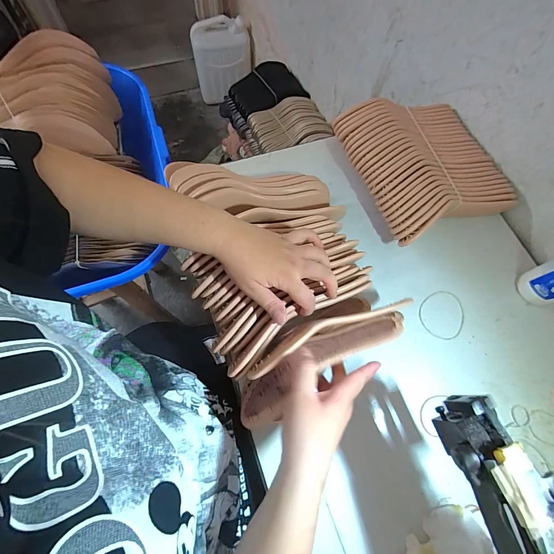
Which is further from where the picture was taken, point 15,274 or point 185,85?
point 185,85

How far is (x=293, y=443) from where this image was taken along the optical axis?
0.915 ft

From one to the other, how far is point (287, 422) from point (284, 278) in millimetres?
150

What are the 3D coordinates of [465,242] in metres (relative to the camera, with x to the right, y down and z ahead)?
(0.313, -0.058, 0.508)

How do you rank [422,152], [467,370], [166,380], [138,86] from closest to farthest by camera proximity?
[166,380], [467,370], [422,152], [138,86]

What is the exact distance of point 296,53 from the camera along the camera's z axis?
1038mm

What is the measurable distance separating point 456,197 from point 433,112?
182mm

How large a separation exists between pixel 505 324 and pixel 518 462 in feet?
0.935

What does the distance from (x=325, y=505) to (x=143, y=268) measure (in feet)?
1.364

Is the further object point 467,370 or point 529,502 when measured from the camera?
point 467,370

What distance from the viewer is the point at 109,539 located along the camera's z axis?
16.3cm

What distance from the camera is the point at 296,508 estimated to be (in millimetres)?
256

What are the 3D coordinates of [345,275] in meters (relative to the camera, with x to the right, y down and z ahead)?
(0.095, -0.002, 0.427)

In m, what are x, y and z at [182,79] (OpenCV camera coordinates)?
(-0.506, -1.052, 1.635)

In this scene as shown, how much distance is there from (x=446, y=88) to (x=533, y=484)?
60.3cm

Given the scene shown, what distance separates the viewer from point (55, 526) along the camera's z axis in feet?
0.518

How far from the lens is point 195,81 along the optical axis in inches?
64.42

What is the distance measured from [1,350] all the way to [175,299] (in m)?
1.106

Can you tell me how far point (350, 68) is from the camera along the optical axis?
32.00 inches

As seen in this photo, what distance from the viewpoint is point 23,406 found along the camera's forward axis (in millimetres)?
174

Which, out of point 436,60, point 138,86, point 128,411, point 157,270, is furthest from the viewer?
point 157,270

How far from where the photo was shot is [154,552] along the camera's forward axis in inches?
6.88

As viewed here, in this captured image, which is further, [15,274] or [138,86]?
[138,86]
